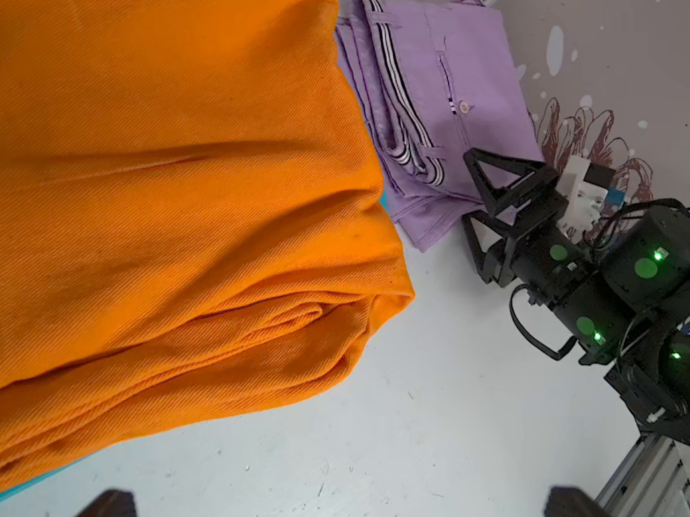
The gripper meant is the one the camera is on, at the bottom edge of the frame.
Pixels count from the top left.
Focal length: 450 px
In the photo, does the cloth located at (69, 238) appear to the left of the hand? yes
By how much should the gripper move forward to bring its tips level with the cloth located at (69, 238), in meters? Something like 0.12 m.
